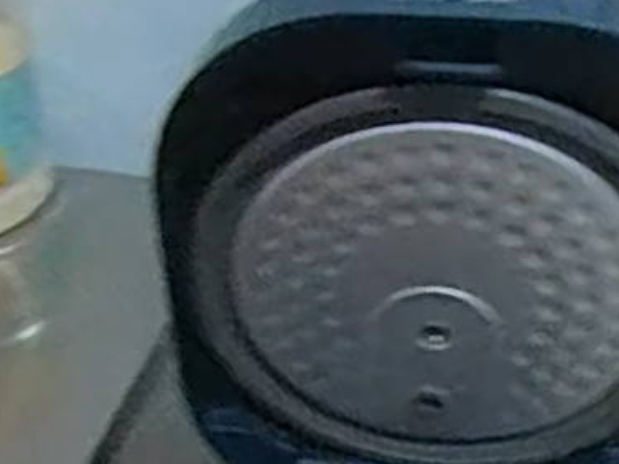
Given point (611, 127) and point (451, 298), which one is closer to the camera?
point (611, 127)

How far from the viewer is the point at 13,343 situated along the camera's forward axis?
62.2cm

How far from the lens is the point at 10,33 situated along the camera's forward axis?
0.684 metres

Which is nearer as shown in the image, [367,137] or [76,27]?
[367,137]

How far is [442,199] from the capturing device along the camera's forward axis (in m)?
0.487

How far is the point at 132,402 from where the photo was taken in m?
0.590

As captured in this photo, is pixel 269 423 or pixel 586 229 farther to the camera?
pixel 269 423

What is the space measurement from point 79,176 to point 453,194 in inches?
12.92

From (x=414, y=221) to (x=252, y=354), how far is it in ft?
0.390

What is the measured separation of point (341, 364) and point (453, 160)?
13.6cm

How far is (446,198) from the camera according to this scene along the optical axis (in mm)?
487

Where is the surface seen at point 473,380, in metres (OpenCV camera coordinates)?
(0.079, 0.072, 0.552)

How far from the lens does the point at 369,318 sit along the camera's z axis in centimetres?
53.9

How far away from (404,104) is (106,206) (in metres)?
0.303

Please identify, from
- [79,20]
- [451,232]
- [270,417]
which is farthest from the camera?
[79,20]

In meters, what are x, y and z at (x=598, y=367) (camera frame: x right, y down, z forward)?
(0.134, 0.063, 0.534)

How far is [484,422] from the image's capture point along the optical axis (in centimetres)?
56.5

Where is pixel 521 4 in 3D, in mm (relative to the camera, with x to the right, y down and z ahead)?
(79, -86, 435)

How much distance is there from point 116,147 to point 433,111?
0.336 metres

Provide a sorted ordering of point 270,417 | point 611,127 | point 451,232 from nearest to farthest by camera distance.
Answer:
point 611,127, point 451,232, point 270,417

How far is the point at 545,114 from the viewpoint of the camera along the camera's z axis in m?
0.457

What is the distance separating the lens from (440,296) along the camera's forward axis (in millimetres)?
526

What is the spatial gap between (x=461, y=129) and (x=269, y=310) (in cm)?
13.8
